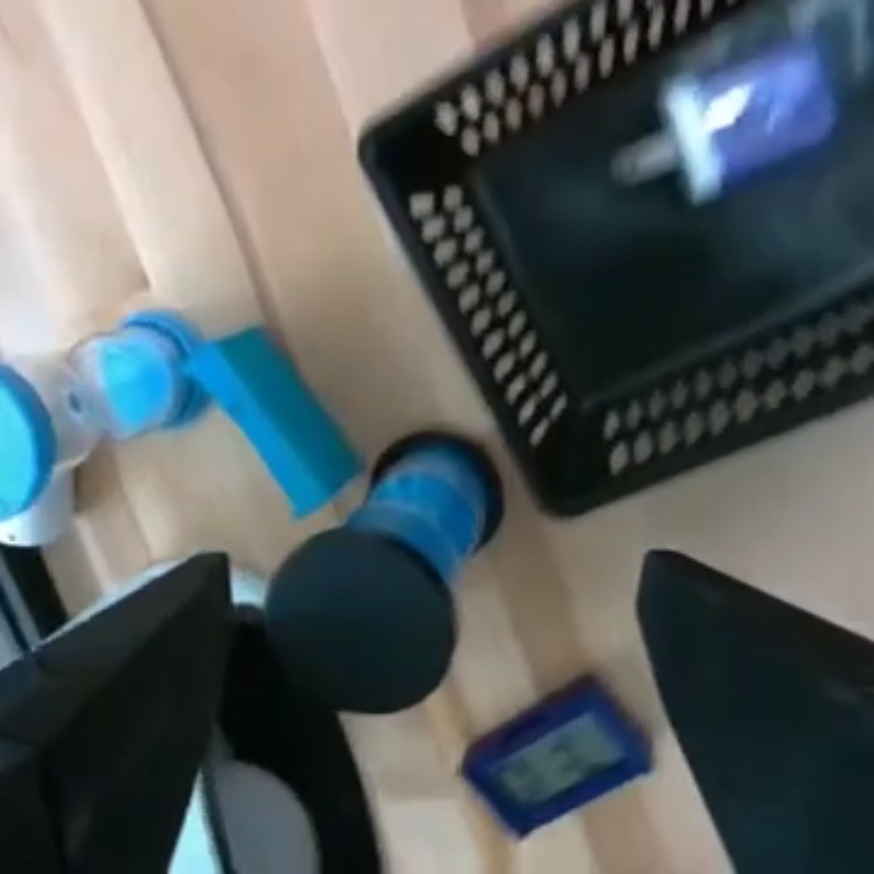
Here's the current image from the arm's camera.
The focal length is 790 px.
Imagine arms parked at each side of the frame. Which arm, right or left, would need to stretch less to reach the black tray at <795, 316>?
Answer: right
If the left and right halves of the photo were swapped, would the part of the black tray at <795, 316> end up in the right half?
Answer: no
